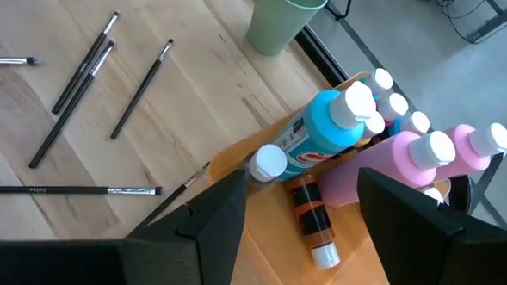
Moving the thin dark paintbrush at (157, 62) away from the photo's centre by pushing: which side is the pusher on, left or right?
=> Right.
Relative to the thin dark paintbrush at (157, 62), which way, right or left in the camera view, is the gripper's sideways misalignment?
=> Right.
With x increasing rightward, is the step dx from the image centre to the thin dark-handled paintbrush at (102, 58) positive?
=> No.
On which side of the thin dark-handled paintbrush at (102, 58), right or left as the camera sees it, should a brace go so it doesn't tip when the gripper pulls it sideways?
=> Right.
